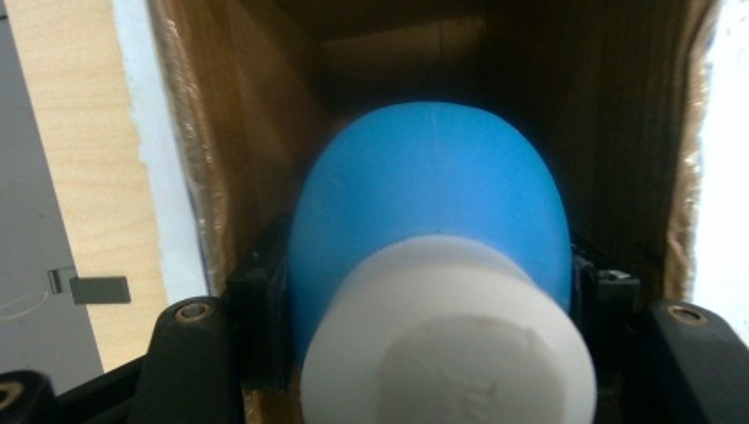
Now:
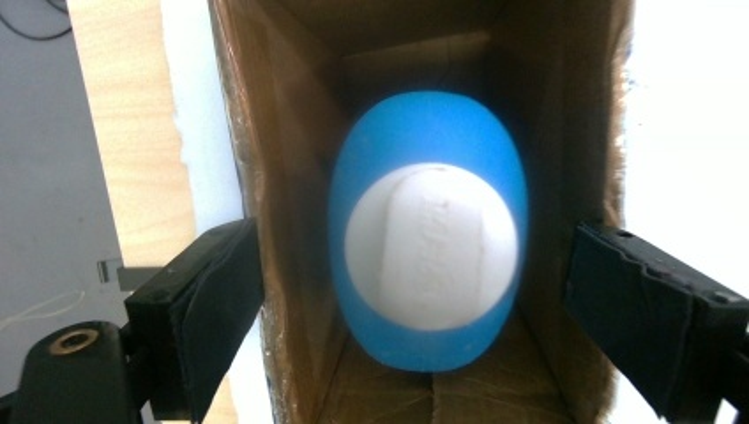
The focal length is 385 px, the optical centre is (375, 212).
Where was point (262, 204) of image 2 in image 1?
[223, 233]
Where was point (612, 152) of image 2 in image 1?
[682, 173]
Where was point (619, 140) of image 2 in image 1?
[693, 157]
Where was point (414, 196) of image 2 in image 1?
moved
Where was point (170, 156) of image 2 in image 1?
[129, 152]
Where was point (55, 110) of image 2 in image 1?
[8, 97]
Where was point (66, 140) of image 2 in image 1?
[22, 130]
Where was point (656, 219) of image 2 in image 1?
hidden
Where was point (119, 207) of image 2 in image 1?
[72, 209]
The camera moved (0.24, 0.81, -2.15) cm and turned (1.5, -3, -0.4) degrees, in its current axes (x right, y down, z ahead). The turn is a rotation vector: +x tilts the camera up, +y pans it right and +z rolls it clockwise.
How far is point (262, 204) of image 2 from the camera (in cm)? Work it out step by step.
In image 1: (223, 233)
Lens distortion: small
With the camera's turn undone = (223, 233) rotated by (-1.5, 3, 0.4) degrees = (245, 242)
Parallax in y = 242 - 204 = 38 px
Pixels from centre = 242 - 212 = 30 px
Depth = (focal length * move down - pixels from centre * move ahead) / parallax = (385 * 0.81 - 30 * (-2.15)) / 38 = (311.85 - (-64.5)) / 38 = 376.35 / 38 = 9.9 cm
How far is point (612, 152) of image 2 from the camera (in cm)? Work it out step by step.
In image 1: (682, 173)
Lens distortion: small
With the camera's turn undone = (682, 173) rotated by (-1.5, 3, 0.4) degrees = (716, 184)
Parallax in x = 716 - 612 = 104 px
Pixels from centre = 716 - 375 = 341 px
Depth = (focal length * move right - pixels from centre * move ahead) / parallax = (385 * 0.24 - 341 * (-2.15)) / 104 = (92.4 - (-733.15)) / 104 = 825.55 / 104 = 7.9 cm
